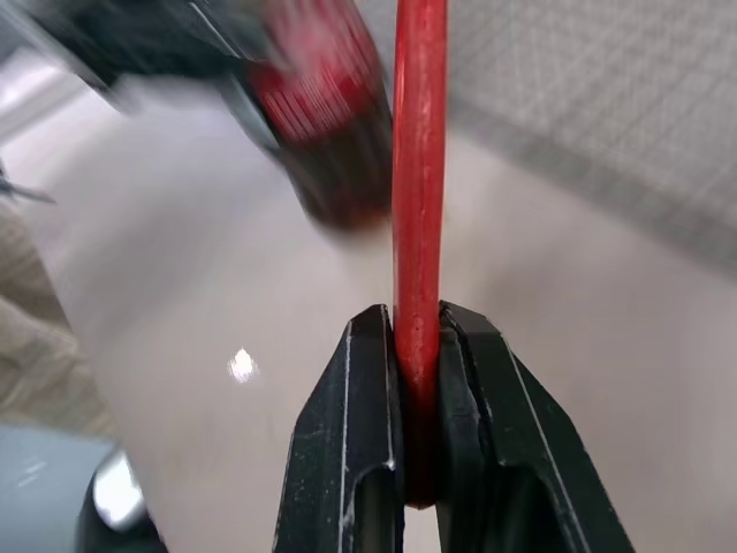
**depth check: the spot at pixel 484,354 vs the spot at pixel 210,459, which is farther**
the spot at pixel 210,459

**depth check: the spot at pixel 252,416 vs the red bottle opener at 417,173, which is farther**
the spot at pixel 252,416

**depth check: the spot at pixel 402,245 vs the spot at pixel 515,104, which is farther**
the spot at pixel 515,104

